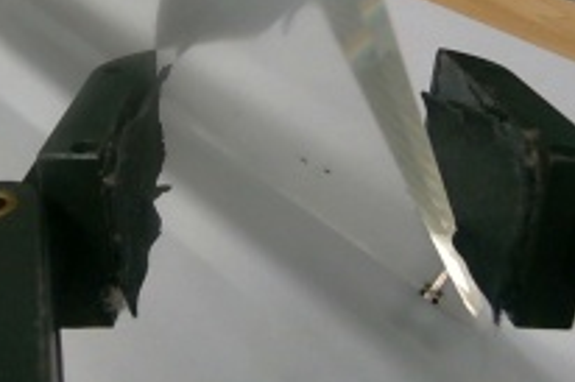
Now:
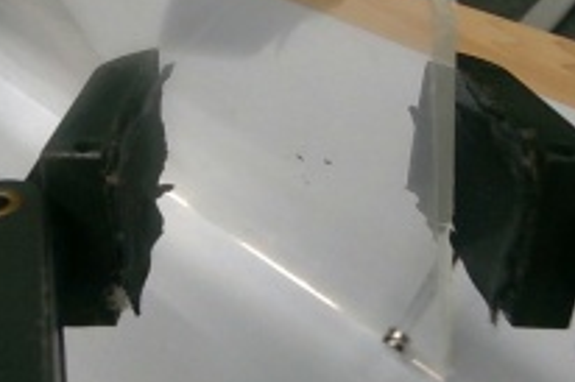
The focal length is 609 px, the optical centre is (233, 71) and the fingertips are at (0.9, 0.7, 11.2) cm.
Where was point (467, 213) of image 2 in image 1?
[550, 147]
